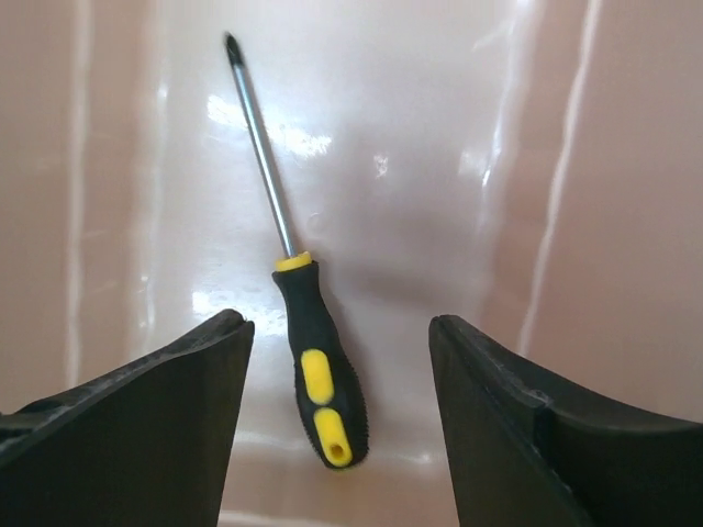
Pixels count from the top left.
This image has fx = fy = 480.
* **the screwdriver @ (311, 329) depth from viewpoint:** 20.6 cm
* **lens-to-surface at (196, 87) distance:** 20.4 cm
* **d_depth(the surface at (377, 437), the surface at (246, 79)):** 3.7 cm
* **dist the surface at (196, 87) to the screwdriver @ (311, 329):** 11.7 cm
